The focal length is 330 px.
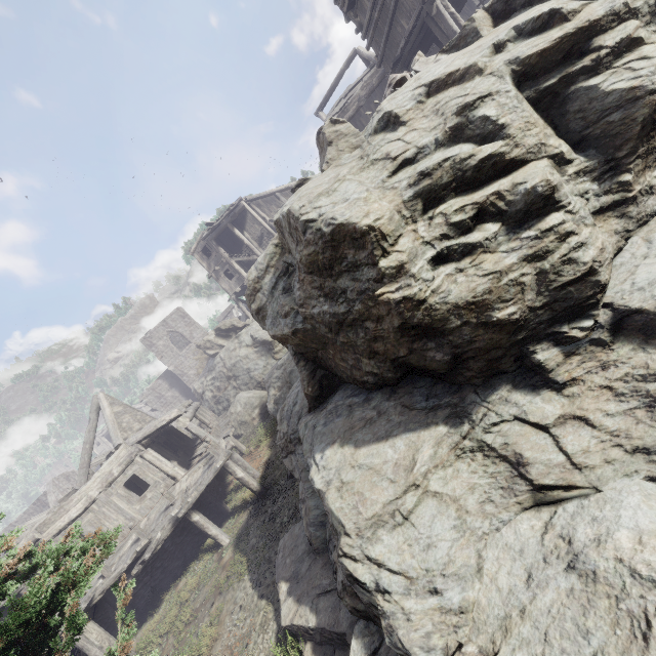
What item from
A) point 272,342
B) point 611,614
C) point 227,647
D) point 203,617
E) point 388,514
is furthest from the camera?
point 272,342

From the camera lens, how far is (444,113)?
4.45 meters

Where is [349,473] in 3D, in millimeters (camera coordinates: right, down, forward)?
(322, 2225, 5031)

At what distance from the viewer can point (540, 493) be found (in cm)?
388

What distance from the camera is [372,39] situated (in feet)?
45.2

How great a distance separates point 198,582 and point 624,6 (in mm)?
18062

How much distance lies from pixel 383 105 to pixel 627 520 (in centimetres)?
621

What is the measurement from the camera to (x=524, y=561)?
3.59 m

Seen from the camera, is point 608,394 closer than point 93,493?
Yes

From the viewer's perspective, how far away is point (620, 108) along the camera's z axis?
3838 mm

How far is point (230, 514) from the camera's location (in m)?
15.0

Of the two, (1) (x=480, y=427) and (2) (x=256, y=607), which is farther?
(2) (x=256, y=607)

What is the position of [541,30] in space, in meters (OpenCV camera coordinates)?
(2.76, -3.84, 4.23)

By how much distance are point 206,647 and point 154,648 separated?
11.9 feet

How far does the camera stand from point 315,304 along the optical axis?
531 cm

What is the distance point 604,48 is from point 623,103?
72 centimetres

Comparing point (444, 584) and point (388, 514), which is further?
point (388, 514)

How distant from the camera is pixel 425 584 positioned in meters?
3.88

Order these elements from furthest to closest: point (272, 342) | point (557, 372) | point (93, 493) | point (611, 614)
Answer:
point (272, 342) → point (93, 493) → point (557, 372) → point (611, 614)

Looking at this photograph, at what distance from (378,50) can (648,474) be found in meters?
17.2

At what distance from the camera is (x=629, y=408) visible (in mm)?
3699

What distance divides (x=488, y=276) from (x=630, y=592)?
3.16 m

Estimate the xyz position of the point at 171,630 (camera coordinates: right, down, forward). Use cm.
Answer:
(-537, 1041, 1127)
